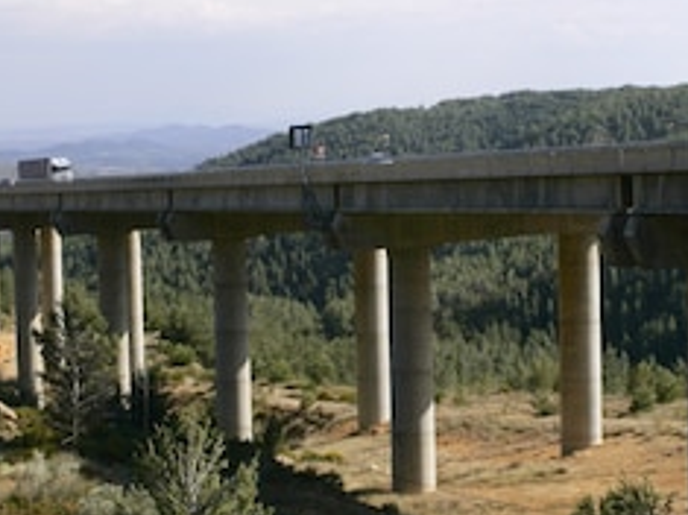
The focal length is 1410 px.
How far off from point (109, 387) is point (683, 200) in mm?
22932

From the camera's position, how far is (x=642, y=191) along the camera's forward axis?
102 ft

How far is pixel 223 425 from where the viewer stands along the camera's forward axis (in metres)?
46.9

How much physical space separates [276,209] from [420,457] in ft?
28.4

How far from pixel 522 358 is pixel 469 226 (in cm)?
3841

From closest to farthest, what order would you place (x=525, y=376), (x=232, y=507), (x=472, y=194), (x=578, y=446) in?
1. (x=232, y=507)
2. (x=472, y=194)
3. (x=578, y=446)
4. (x=525, y=376)

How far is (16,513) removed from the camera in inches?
1079

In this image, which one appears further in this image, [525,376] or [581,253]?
[525,376]

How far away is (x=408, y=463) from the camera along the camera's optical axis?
41.7 metres

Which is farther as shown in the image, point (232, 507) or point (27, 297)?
point (27, 297)

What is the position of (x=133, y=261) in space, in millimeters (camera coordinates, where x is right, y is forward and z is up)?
(-8390, 55820, -192)

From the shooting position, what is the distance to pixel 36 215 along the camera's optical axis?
59596 mm

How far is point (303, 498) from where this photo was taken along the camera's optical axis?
3912cm

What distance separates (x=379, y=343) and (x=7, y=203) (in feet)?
63.5

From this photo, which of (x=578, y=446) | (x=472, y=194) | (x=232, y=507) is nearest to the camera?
(x=232, y=507)

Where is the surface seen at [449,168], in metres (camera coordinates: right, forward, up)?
(2.64, 36.32, 2.28)

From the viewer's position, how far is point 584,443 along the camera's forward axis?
4616 centimetres

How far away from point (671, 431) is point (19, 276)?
2685cm

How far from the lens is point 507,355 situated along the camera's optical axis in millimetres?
80757

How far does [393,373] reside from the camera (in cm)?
4230

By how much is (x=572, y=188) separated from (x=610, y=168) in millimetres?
1813

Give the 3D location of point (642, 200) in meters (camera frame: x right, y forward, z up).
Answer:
(6.33, 31.15, 1.25)
